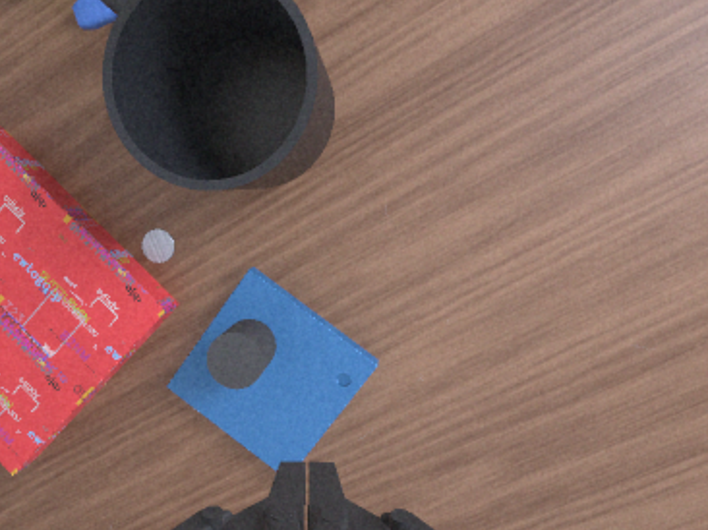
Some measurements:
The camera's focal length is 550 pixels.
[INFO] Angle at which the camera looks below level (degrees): 82
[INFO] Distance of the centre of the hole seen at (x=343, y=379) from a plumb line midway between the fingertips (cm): 3.2
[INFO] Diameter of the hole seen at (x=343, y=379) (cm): 0.8
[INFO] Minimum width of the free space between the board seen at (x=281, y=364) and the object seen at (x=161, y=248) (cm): 4.5
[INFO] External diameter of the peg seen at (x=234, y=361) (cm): 3.2
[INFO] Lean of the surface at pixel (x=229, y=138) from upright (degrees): 90
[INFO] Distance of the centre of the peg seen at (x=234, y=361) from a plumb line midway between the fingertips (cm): 6.2
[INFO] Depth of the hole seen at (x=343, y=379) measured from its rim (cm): 0.3
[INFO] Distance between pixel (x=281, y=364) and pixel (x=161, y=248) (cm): 10.3
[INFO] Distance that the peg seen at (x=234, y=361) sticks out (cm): 3.3
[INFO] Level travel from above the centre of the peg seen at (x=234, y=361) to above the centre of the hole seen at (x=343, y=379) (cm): 5.9
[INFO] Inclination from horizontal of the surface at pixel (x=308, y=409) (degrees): 0
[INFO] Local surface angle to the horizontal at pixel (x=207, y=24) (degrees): 88
